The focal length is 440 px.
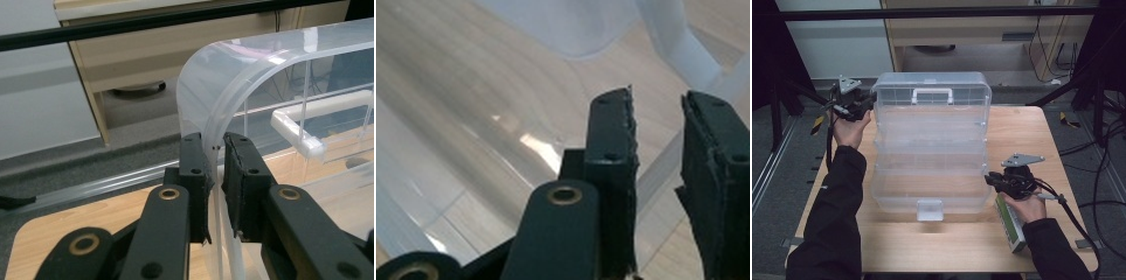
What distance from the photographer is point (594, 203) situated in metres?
0.071

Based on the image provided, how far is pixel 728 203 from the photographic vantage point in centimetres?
7.4

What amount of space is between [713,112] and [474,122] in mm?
180

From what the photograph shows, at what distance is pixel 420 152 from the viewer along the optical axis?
248 millimetres

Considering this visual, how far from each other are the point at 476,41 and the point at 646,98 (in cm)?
11.8

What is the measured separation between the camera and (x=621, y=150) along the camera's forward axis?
3.18 inches

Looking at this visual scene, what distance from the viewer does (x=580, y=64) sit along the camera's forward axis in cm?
25.7

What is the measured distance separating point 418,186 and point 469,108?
0.050 meters

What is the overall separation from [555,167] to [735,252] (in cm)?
15.4

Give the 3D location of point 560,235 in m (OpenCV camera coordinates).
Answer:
(0.000, 0.013, 0.064)

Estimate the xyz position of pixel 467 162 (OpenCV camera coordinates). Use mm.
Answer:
(-50, 12, 240)

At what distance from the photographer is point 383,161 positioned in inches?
9.85

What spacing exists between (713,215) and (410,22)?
0.897 feet

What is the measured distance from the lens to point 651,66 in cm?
24.8

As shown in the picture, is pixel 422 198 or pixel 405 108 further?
pixel 405 108

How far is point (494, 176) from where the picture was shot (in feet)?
0.764

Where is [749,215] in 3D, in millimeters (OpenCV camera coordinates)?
(33, 13, 74)

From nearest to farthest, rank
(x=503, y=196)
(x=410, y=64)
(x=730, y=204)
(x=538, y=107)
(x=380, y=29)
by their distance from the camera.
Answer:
(x=730, y=204) → (x=503, y=196) → (x=538, y=107) → (x=410, y=64) → (x=380, y=29)

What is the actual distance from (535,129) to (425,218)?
0.230 feet

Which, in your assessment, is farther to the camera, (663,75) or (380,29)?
(380,29)

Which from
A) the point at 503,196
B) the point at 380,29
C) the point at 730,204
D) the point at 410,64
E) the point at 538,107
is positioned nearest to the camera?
the point at 730,204

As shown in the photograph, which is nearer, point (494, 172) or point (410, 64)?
point (494, 172)

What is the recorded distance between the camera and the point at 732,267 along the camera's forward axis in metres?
0.079
